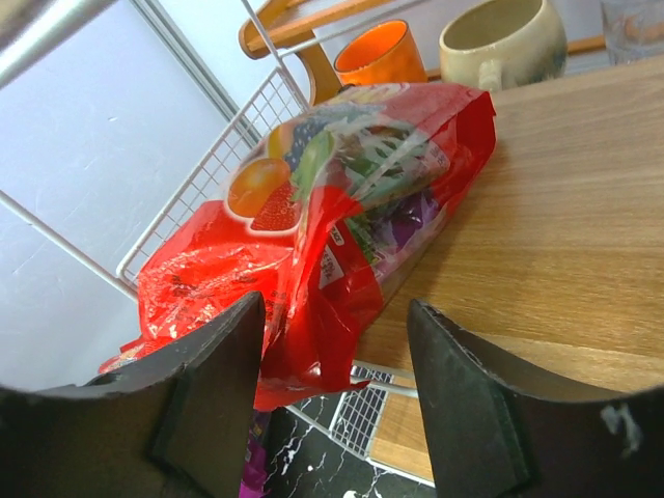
**Between the spot at (538, 326) and the spot at (485, 137), how much farther out is the latter? Reply in plain English.**
by 1.8 inches

**distance camera the spot at (157, 372)
Reply in plain English.**
That's 3.0 inches.

**So which is further, the spot at (570, 270) or the spot at (39, 356)? Reply in plain English.**
The farther one is the spot at (39, 356).

**Find the distance between the spot at (278, 329) and the camera. Reply in plain English.**
The camera is 5.3 inches from the spot at (278, 329).

**What's the camera's distance to the spot at (310, 282)? Reply in plain English.**
The camera is 5.1 inches from the spot at (310, 282).

**Distance of the spot at (310, 282) relative to the spot at (157, 372)? Reply in plain English.**
Roughly 2.4 inches.

